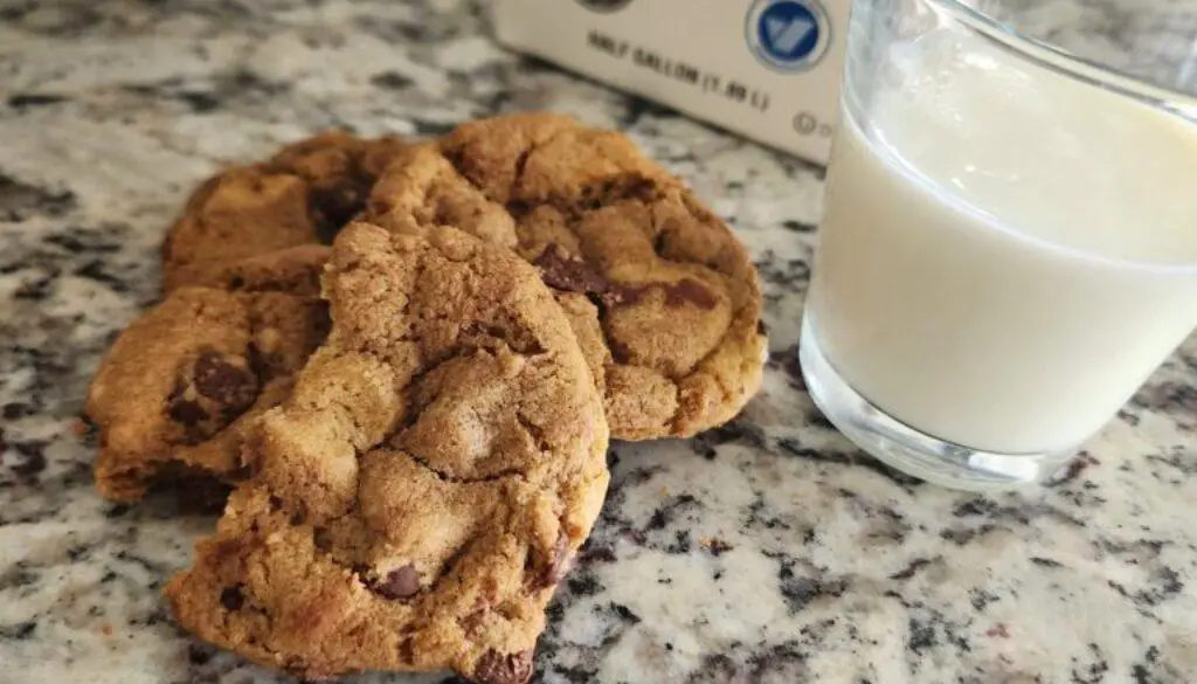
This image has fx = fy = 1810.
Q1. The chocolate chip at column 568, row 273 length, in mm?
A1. 15

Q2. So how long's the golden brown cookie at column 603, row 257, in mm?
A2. 82

